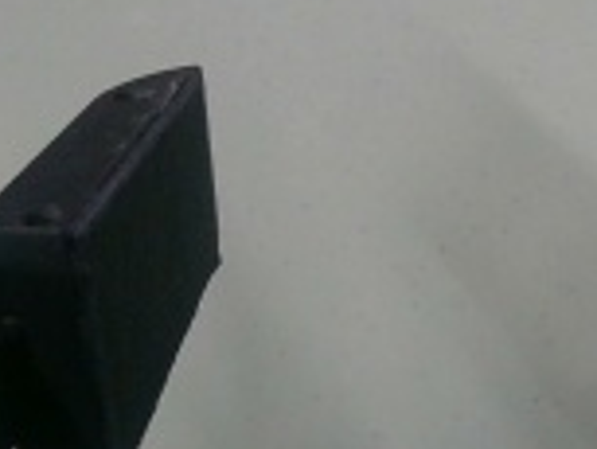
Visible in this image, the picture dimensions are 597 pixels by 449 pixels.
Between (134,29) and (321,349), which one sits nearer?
(321,349)

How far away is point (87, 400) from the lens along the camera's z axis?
0.08 m

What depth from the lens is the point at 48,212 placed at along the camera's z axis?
7.4 centimetres

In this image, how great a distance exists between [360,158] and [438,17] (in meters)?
0.03

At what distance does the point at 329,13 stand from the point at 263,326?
0.06 metres

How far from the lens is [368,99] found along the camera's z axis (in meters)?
0.15

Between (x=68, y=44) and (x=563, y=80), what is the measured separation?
0.381 feet

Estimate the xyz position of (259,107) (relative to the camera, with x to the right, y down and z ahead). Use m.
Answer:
(-0.007, -0.023, 0.166)

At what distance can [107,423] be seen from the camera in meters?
0.08

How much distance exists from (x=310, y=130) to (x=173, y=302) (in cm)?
7.3

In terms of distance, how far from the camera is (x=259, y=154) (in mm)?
162

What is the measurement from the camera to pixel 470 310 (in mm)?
130

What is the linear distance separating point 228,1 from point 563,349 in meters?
0.10

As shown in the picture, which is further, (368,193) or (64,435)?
(368,193)

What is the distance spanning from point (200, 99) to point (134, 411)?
37mm

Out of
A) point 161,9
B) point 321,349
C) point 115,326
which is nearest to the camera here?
point 115,326

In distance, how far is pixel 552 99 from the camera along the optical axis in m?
0.14

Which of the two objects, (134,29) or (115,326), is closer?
(115,326)

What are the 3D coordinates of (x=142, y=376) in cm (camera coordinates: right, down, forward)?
(-1.4, 1.4, 8.3)

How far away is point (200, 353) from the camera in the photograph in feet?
0.49

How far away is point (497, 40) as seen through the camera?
0.483 feet

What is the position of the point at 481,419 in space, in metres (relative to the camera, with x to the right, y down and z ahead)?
(0.027, 0.028, 0.123)

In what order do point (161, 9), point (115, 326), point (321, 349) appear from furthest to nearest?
1. point (161, 9)
2. point (321, 349)
3. point (115, 326)
